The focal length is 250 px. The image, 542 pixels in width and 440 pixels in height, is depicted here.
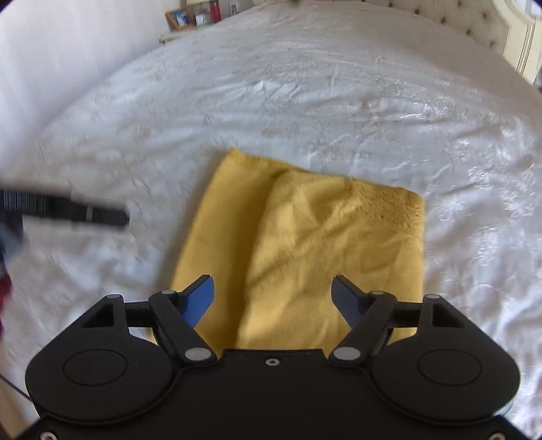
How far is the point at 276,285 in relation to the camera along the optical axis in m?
0.224

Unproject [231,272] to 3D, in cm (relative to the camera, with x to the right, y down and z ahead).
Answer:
(-4.3, 4.7, 23.2)

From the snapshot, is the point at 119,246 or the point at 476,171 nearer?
the point at 119,246

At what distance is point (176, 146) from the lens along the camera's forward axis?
1.128 feet

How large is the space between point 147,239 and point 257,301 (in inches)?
5.63

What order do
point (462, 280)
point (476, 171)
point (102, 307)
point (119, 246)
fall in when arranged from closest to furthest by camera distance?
point (102, 307)
point (462, 280)
point (119, 246)
point (476, 171)

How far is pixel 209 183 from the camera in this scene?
0.296m

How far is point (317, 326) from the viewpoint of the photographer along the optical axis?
7.92 inches

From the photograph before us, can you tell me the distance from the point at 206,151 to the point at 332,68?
0.388m

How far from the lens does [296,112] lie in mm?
381

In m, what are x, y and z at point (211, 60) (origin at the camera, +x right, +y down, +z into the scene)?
(-0.170, -0.429, 0.547)

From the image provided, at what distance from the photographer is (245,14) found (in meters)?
0.842

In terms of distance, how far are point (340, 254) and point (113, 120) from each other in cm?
50.3

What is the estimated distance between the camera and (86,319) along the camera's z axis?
64mm

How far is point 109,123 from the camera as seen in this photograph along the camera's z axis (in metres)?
0.405

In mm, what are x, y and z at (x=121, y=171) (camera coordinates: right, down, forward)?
(-232, -77, 318)

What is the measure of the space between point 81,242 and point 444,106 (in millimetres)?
701

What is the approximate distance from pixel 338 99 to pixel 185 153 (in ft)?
0.932

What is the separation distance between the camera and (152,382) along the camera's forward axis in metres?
0.042

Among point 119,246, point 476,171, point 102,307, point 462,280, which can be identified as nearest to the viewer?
point 102,307

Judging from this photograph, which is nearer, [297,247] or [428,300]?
[428,300]

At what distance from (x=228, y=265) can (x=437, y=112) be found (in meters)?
0.483

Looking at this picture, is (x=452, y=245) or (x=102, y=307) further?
(x=452, y=245)
